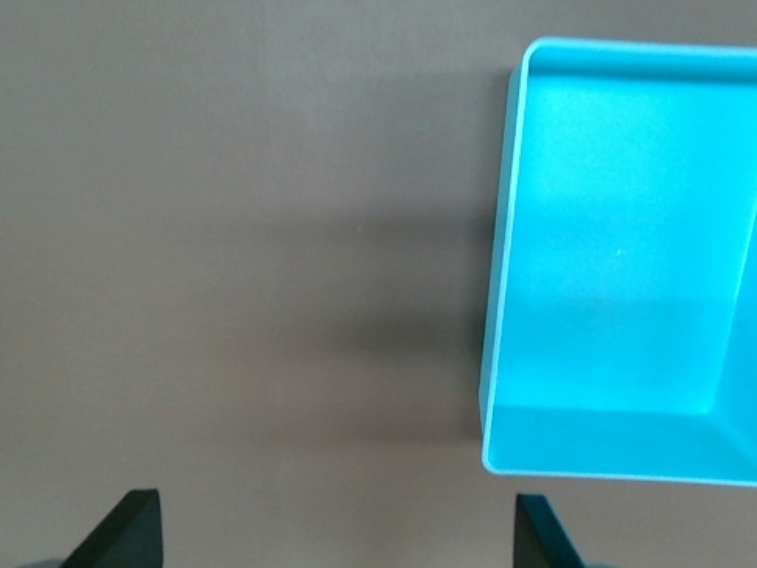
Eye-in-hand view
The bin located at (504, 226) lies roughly 308 mm from the fingertips.
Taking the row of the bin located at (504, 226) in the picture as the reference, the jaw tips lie below it.
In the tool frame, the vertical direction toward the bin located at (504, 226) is up.
